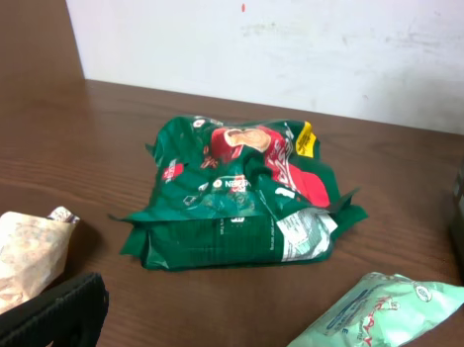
In gripper coordinates, the offset from the fingertips to the pale green packet @ column 392, row 307 is nine centimetres right, ten centimetres down and eight centimetres forward.
Measured against the claw, the green Nescafe bag @ column 246, row 208 lies left.
The approach-axis offset between the TCP and the green Nescafe bag @ column 246, row 208 is sixteen centimetres.
